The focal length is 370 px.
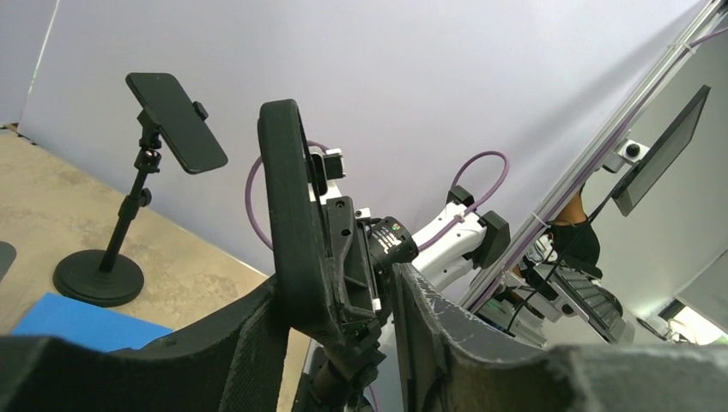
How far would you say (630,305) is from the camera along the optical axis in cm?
277.7

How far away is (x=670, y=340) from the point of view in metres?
2.492

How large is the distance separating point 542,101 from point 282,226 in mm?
754

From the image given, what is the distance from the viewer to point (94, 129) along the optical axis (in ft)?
2.536

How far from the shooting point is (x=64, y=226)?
600 millimetres

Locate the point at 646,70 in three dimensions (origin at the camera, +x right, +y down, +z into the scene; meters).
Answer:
(0.530, -0.266, 0.699)

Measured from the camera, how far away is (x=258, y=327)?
3.71 inches

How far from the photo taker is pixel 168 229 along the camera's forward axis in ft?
2.446

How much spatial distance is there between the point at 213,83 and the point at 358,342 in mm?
596

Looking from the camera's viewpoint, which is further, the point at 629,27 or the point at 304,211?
the point at 629,27

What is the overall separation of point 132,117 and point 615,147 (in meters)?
0.988

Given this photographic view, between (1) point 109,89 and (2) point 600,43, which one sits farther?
(1) point 109,89

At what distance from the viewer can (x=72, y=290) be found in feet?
1.633

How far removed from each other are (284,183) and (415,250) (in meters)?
0.303

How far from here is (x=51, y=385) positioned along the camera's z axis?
36mm

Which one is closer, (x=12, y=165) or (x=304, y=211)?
(x=304, y=211)

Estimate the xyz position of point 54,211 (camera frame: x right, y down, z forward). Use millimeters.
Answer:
(-529, 3, 613)

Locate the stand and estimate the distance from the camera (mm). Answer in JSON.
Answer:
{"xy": [125, 225], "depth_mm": 521}
